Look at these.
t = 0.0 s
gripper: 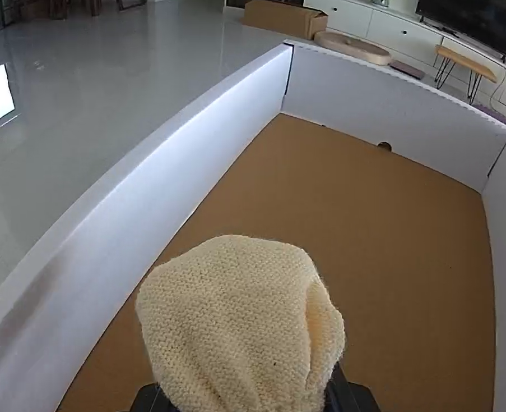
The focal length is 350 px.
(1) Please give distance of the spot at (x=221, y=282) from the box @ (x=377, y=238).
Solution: Roughly 0.25 metres.
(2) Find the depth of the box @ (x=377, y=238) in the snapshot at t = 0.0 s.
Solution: Roughly 0.31 metres.
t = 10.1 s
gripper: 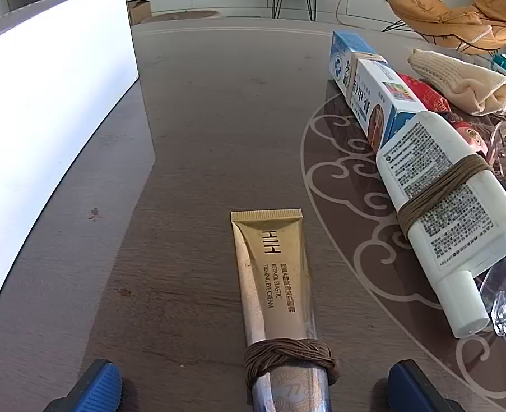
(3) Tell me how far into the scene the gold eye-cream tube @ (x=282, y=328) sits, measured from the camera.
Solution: Roughly 0.10 metres.
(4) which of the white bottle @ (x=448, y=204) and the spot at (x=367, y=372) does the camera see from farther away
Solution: The white bottle @ (x=448, y=204).
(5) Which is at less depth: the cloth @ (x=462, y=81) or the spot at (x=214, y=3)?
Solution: The cloth @ (x=462, y=81).
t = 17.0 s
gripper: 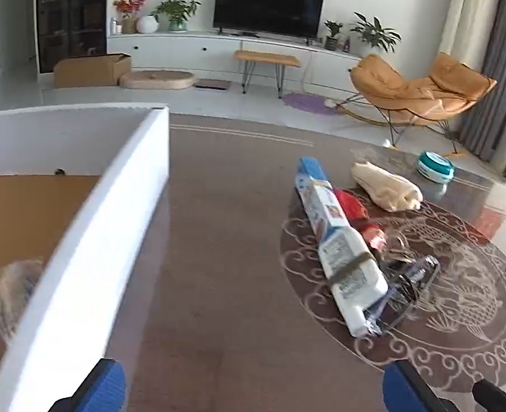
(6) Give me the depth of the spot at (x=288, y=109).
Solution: Roughly 2.38 metres.
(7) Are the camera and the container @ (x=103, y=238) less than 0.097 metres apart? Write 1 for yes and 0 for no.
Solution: 0
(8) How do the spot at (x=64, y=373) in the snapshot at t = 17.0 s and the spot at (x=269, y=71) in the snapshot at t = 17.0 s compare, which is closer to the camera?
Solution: The spot at (x=64, y=373) in the snapshot at t = 17.0 s.
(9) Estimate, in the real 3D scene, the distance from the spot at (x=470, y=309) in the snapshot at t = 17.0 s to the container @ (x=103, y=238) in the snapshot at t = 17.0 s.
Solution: Roughly 0.38 metres.
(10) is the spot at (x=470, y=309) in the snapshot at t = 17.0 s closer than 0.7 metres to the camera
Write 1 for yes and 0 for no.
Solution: 1
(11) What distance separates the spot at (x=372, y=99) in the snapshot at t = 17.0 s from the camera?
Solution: Roughly 1.93 metres.
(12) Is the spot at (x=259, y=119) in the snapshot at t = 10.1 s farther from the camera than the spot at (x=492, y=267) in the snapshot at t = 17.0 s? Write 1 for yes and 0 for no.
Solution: 0
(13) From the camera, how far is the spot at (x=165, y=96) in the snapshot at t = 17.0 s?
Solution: Roughly 2.45 metres.
